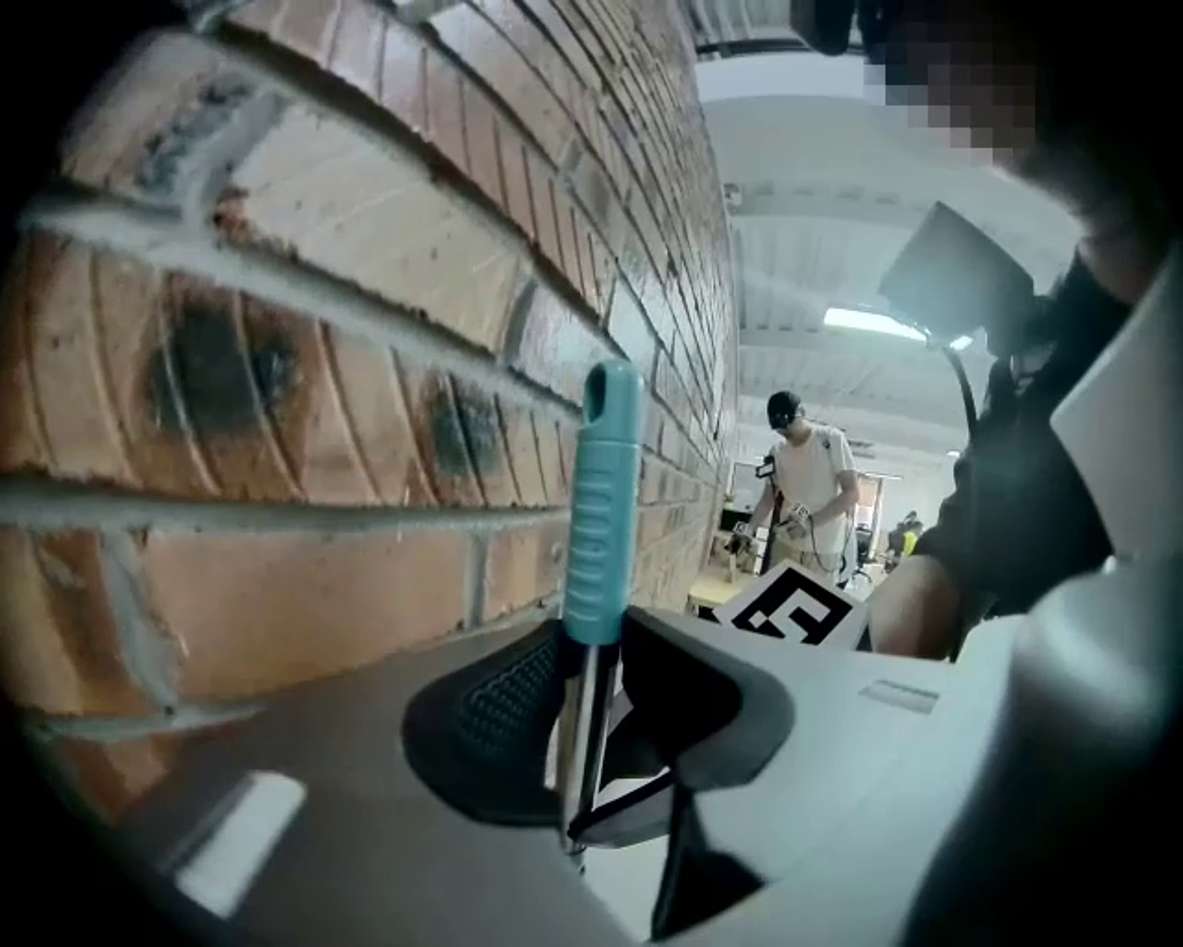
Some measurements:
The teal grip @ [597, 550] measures 2 cm across.
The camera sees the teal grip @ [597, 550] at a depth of 9 cm.
